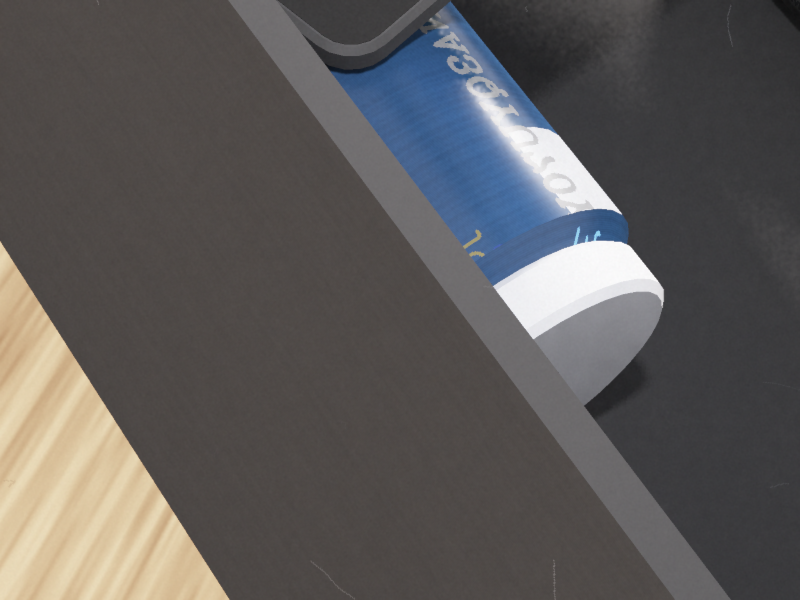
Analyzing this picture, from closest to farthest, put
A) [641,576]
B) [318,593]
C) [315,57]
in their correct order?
[641,576]
[315,57]
[318,593]

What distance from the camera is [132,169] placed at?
0.396 metres

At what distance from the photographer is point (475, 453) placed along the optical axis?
1.091 ft

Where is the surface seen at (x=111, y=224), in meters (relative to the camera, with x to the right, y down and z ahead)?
(-0.063, -0.017, 0.409)

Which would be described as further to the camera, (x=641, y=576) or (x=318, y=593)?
(x=318, y=593)

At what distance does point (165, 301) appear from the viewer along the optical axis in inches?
15.77

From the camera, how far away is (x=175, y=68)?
373mm

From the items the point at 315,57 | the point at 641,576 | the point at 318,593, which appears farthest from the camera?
the point at 318,593

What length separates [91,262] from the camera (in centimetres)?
42.1

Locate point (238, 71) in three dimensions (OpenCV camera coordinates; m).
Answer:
(-0.031, -0.044, 0.356)

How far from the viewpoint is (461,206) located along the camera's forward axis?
0.403 metres

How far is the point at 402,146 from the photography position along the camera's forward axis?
0.409 metres

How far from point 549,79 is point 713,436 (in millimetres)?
129

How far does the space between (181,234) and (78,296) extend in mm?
52

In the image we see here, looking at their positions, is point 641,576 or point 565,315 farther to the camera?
point 565,315

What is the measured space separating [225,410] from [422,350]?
0.072 meters

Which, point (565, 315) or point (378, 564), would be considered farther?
point (565, 315)

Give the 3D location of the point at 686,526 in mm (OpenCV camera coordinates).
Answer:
(73, 57, 473)

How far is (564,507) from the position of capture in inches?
12.51

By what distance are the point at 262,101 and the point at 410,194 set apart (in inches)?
1.44

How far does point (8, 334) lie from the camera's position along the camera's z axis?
43.7cm

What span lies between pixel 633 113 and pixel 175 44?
9.00 inches

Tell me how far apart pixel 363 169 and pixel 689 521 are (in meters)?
0.177
